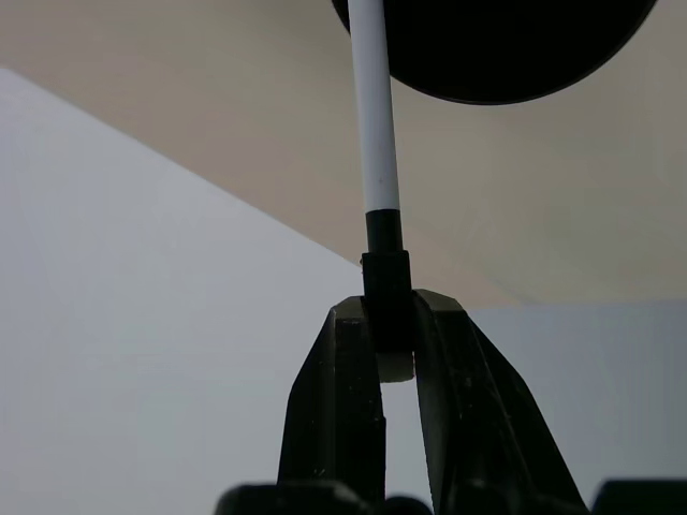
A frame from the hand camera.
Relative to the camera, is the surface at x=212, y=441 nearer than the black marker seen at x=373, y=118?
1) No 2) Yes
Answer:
1
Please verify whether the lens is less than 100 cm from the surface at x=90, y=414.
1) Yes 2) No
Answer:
1
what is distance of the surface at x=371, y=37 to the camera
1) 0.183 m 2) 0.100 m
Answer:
2
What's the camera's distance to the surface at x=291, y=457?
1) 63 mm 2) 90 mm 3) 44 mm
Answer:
1
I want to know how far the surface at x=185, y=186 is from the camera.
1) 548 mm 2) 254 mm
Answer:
1
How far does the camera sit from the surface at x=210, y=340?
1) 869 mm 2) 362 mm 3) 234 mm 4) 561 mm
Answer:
4
